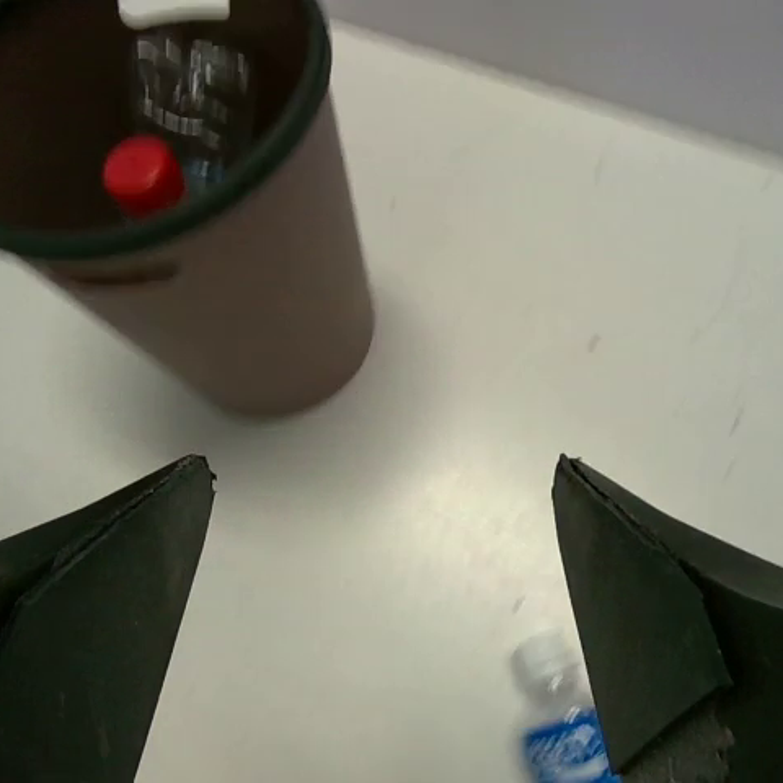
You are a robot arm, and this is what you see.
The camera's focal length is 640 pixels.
Query: If the gripper pushed the red cap @ column 141, row 170 sideways away from itself, which way would the red cap @ column 141, row 170 slide, right or left, from the camera's view?
Result: left
Query: Would a rule saying the gripper must be to the left of the red cap @ column 141, row 170, in the camera's view, be satisfied?
Result: no
